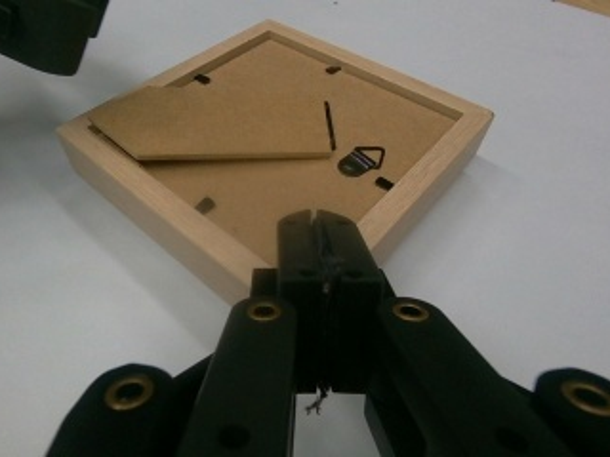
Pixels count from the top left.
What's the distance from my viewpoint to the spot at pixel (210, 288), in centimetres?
Approx. 14.0 centimetres
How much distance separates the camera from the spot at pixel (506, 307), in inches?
Approx. 5.8 inches
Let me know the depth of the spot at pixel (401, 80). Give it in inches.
Approx. 7.0 inches
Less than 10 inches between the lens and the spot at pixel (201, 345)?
Yes
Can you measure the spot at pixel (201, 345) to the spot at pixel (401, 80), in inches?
Approx. 5.2 inches
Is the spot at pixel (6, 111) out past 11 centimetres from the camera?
Yes
